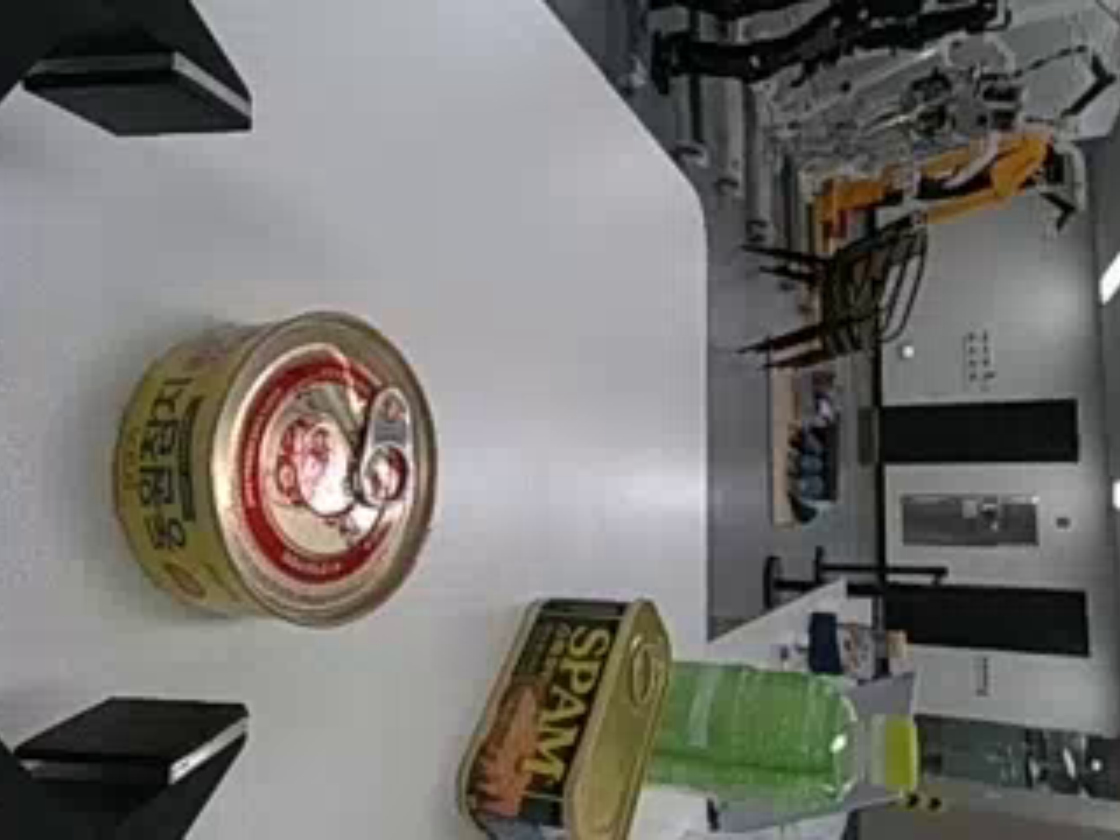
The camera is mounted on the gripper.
If a vertical crop line were drawn between the rectangular can at (565, 736) and the round can at (278, 453), which side, left or right, should you keep to retain the rectangular can at (565, 736)? Answer in JSON. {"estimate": "right"}
Suppose the image is mirrored across its horizontal midline. Is the round can at (278, 453) then right or left of centre? Answer in JSON. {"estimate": "left"}
Relative to the round can at (278, 453), does the rectangular can at (565, 736) belong to the foreground or the background of the shot? Answer in JSON. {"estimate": "the background"}
In a nearest-first ordering of the rectangular can at (565, 736) and the round can at (278, 453) by distance from the camera, would placing the round can at (278, 453) first be correct or wrong? Answer in JSON. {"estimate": "correct"}
